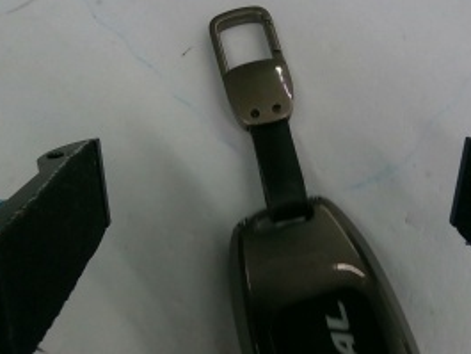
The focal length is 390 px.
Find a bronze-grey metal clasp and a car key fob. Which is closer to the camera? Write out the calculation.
Bronze-grey metal clasp: pixel (258, 82), depth ≈ 11.7 cm
Car key fob: pixel (315, 303), depth ≈ 9.2 cm
Depths: 9.2 < 11.7
Answer: car key fob
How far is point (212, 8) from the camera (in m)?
0.134
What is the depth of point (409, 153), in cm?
11.8
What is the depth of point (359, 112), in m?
0.122
